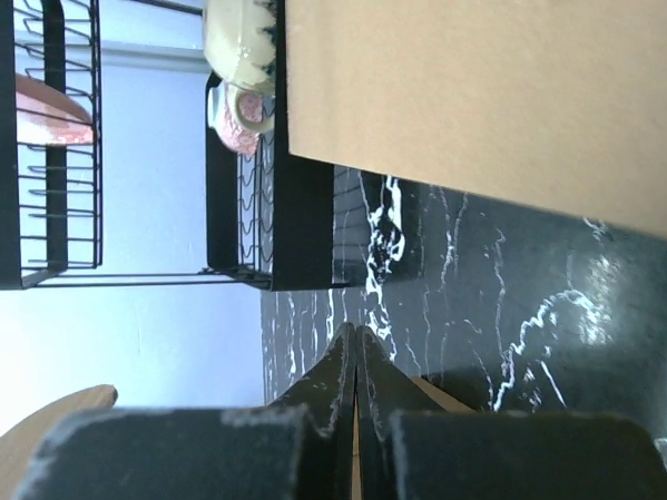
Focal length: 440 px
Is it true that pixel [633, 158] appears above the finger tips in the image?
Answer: Yes.
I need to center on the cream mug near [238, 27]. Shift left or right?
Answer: Left for the cream mug near [238, 27].
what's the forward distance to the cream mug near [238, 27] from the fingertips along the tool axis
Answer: Roughly 0.269 metres.
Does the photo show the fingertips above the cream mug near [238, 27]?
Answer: No.
